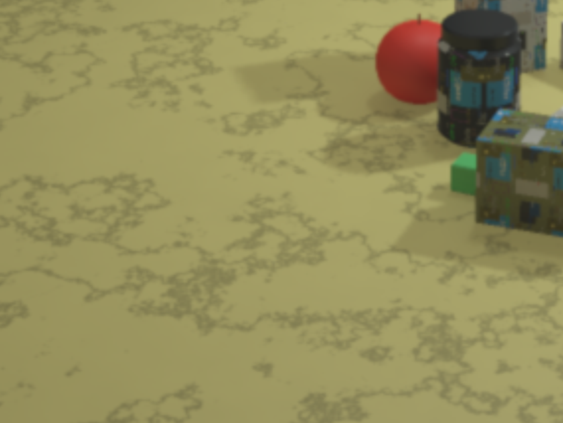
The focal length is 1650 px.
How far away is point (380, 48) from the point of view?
153.1 centimetres

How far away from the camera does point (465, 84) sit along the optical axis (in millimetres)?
1433

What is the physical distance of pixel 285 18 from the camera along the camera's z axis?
5.766 feet

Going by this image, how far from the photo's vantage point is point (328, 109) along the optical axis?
1.55 m

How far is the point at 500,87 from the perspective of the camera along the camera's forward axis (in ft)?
4.71

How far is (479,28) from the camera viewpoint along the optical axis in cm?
142.8

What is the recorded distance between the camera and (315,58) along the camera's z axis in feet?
5.45

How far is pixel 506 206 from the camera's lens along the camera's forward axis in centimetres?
132.4
